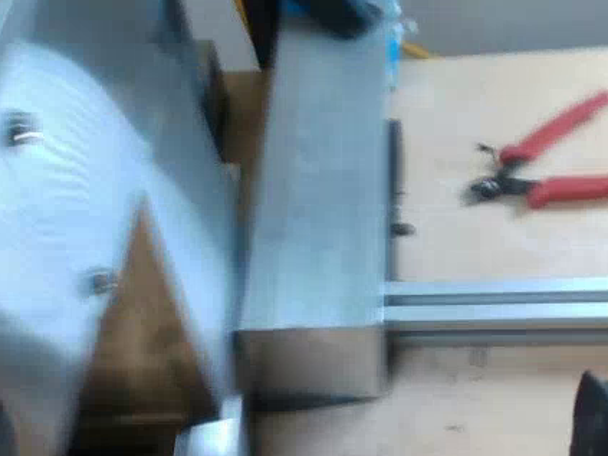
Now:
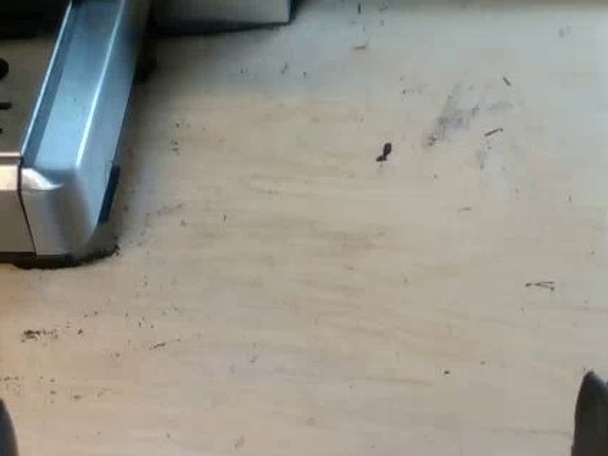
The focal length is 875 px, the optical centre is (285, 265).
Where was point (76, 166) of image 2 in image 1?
out of view
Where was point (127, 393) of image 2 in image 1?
out of view
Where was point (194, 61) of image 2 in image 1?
[294, 440]
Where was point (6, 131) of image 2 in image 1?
out of view
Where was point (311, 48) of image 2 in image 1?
[407, 426]
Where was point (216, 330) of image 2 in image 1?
out of view
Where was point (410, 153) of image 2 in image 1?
out of view
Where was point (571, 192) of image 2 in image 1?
out of view
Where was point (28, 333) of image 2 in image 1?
out of view
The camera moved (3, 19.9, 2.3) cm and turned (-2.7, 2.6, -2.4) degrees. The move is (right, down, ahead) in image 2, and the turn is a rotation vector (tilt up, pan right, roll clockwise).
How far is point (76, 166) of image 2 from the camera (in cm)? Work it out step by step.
In image 1: out of view, so can't triangulate
Depth ≈ 39.7 cm
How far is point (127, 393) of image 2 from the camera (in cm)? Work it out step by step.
In image 1: out of view, so can't triangulate
Depth ≈ 38.6 cm
